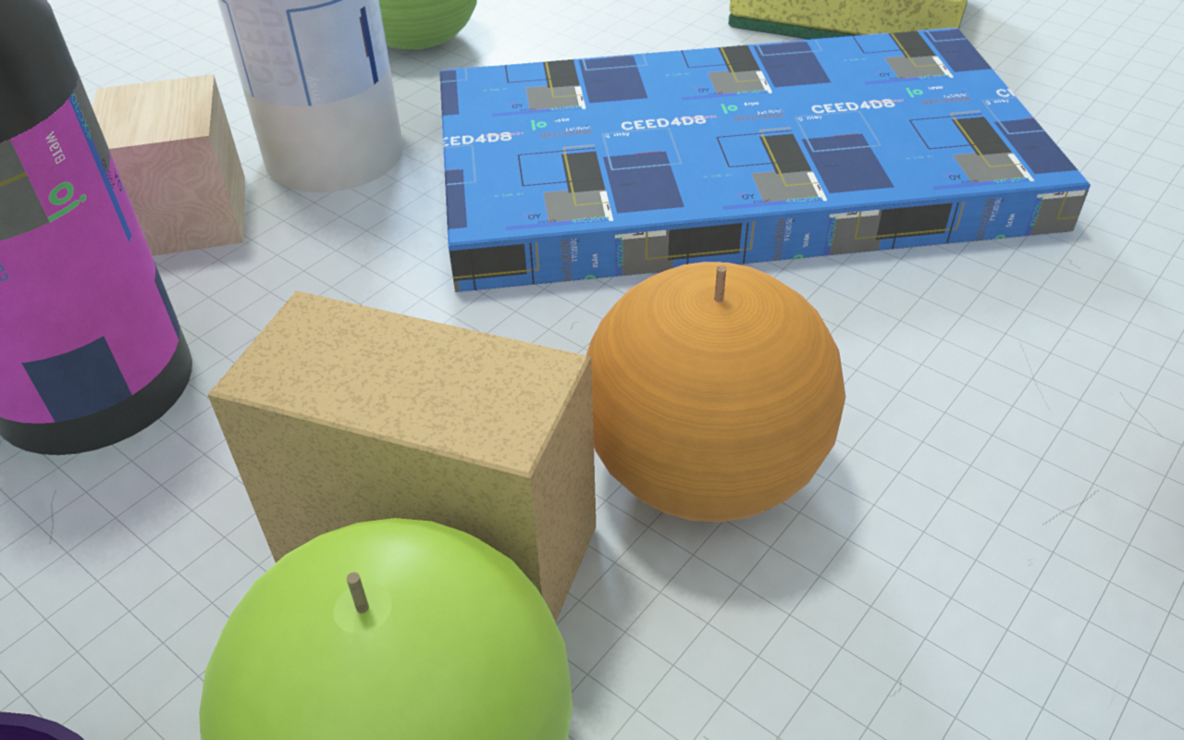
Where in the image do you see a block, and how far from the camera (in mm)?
(176,161), 372 mm

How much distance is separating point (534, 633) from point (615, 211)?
19.9 cm

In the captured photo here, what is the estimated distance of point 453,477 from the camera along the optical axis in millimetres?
233

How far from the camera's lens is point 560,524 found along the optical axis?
0.26 meters

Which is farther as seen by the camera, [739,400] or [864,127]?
[864,127]

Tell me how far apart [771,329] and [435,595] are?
0.367 ft

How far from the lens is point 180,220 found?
15.32 inches

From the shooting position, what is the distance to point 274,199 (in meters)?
0.42

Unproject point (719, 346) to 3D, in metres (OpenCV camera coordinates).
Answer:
(0.032, -0.006, 0.257)

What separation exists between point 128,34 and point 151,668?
0.39m

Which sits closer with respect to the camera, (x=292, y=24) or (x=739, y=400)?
(x=739, y=400)

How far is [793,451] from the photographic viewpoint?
0.26 m

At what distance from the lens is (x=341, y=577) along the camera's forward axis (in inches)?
8.01

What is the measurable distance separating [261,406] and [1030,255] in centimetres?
28.8

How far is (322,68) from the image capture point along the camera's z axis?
38.9 centimetres

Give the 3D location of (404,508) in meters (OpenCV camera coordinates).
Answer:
(-0.045, 0.034, 0.249)

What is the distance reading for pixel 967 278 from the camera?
0.38 metres

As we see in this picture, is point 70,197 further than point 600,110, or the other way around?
point 600,110
